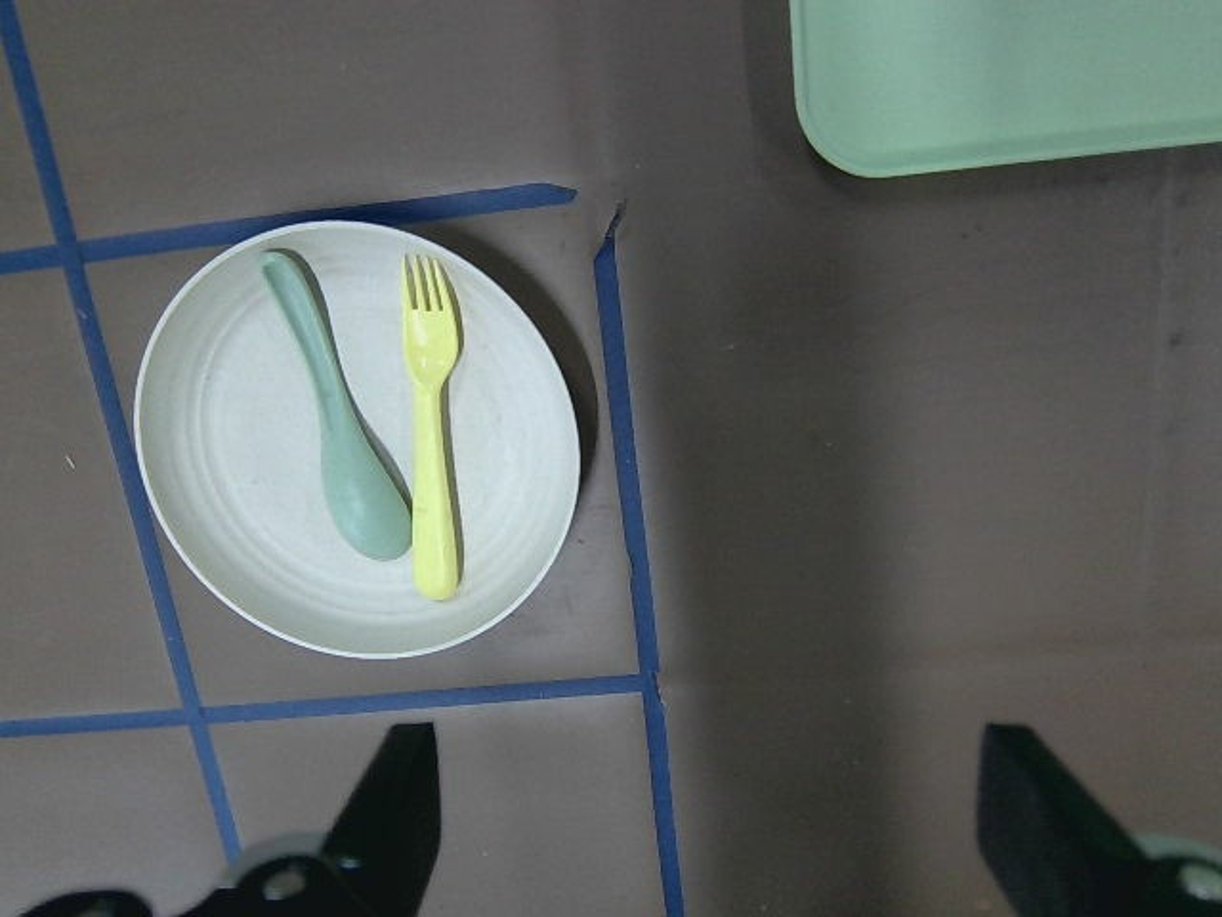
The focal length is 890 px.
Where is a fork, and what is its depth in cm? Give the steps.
Location: (430, 319)
Endpoints: (429, 258), (438, 598)
Size in pixels = sqrt((438 - 429)^2 + (598 - 258)^2) = 340 px
Actual size: about 15.8 cm
Distance = focal length * actual size / size in pixels = 890 * 15.8 / 340 = 41.4 cm
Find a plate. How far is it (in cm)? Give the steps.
Location: (226, 415)
Endpoints: (193, 277), (519, 603)
Size in pixels = sqrt((519 - 193)^2 + (603 - 277)^2) = 461 px
Actual size: about 20.0 cm
Distance = focal length * actual size / size in pixels = 890 * 20.0 / 461 = 38.6 cm
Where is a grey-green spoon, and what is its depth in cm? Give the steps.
Location: (367, 505)
Endpoints: (262, 255), (389, 558)
Size in pixels = sqrt((389 - 262)^2 + (558 - 255)^2) = 329 px
Actual size: about 14.9 cm
Distance = focal length * actual size / size in pixels = 890 * 14.9 / 329 = 40.3 cm
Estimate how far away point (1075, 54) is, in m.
0.355
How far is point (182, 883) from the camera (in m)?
0.493
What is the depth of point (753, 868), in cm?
47.2
